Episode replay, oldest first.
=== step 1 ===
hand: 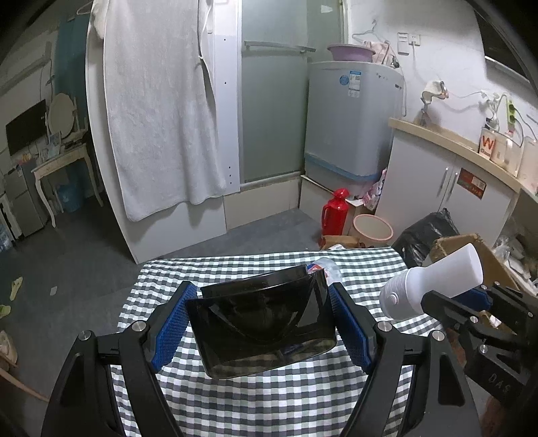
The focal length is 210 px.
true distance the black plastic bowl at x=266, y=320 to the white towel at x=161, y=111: 95.3 centimetres
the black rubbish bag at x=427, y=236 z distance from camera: 70.2 centimetres
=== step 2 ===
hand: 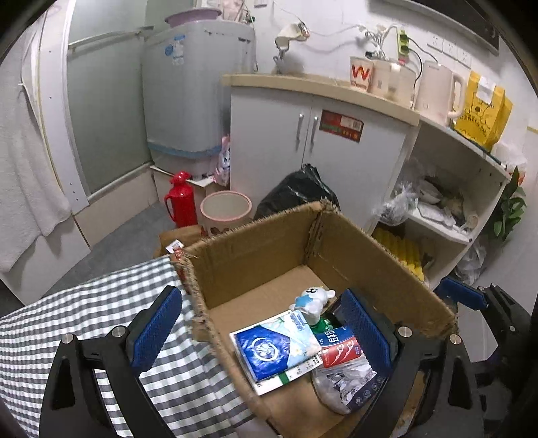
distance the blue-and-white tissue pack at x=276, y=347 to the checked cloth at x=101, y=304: 27.0 centimetres
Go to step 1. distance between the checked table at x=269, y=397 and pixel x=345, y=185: 111.5 centimetres
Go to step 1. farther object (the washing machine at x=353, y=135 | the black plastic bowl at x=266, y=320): the washing machine
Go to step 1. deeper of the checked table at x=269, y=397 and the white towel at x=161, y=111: the white towel
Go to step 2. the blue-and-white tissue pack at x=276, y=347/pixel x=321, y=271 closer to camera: the blue-and-white tissue pack at x=276, y=347
